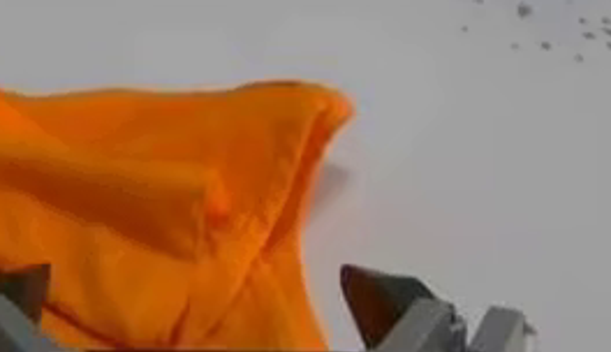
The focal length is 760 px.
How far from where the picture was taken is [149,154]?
1.071ft

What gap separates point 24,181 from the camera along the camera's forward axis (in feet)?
0.928

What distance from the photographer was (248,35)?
1.452 ft

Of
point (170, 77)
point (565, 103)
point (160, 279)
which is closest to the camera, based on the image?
point (160, 279)

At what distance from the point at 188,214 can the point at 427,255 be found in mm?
112

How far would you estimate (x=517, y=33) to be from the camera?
0.505m

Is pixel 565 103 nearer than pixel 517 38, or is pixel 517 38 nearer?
pixel 565 103

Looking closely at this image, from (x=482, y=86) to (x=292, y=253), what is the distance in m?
0.195

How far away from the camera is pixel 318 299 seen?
30.8 centimetres

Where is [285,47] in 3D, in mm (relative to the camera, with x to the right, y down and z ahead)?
(-13, -75, 442)

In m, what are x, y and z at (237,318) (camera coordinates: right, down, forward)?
(-0.026, 0.051, 0.282)

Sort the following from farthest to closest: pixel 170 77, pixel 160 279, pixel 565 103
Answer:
pixel 565 103 → pixel 170 77 → pixel 160 279

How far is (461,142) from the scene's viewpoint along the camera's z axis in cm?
40.7

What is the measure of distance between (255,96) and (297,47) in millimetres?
124

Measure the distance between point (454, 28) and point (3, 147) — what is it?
1.015ft

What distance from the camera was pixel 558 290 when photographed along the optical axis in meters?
0.343

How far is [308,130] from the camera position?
31.7 cm

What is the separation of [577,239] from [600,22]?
0.749ft

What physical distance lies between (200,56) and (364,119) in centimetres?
9.6

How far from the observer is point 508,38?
0.501m

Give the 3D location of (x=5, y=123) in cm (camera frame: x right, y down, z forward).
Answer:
(-13.5, -2.3, 32.4)

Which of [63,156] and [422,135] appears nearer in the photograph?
[63,156]

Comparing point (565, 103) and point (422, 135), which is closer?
point (422, 135)
